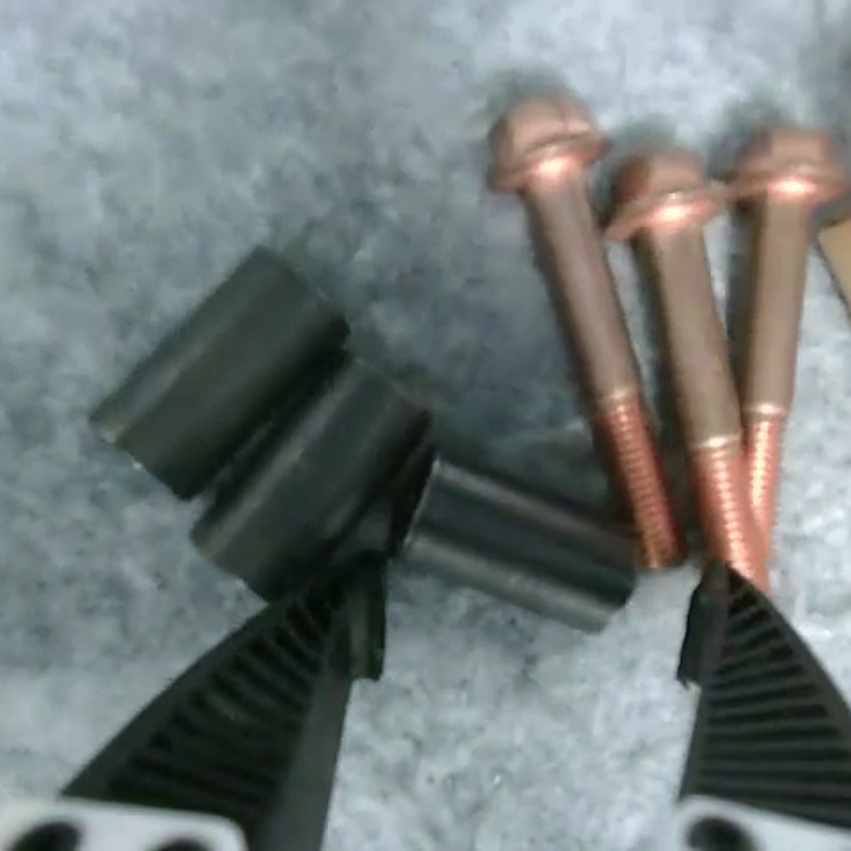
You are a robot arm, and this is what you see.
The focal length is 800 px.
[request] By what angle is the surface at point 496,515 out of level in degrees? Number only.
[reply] 5
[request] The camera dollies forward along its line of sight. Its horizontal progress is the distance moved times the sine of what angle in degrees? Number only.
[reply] 10
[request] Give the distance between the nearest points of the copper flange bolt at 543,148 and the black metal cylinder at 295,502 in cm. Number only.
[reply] 2.7
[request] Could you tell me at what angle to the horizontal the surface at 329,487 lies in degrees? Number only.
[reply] 3
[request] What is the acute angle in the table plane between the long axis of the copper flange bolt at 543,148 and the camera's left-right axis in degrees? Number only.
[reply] 67
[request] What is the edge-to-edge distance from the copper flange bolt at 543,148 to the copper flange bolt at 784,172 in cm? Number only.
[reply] 1.2
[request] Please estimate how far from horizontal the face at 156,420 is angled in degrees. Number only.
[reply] 8
